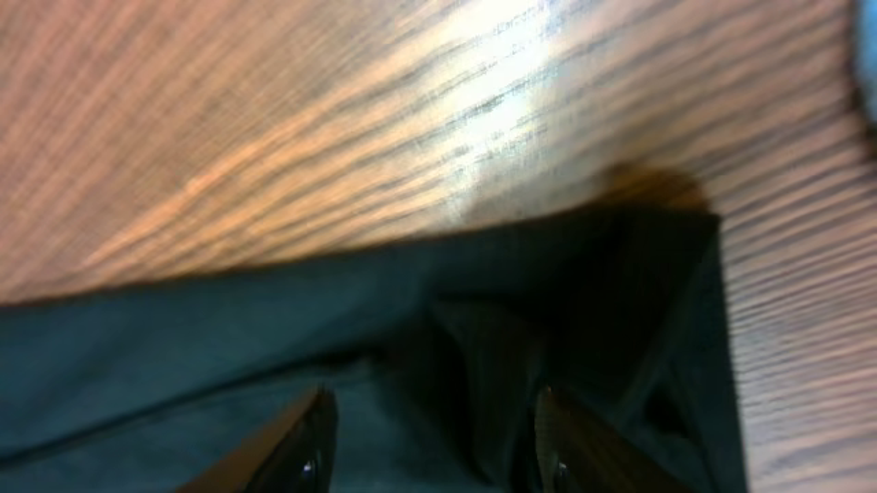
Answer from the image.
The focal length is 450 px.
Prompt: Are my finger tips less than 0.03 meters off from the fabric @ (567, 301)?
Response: No.

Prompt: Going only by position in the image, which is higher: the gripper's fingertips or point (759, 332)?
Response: Point (759, 332).

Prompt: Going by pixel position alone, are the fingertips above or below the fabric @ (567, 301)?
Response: Below.

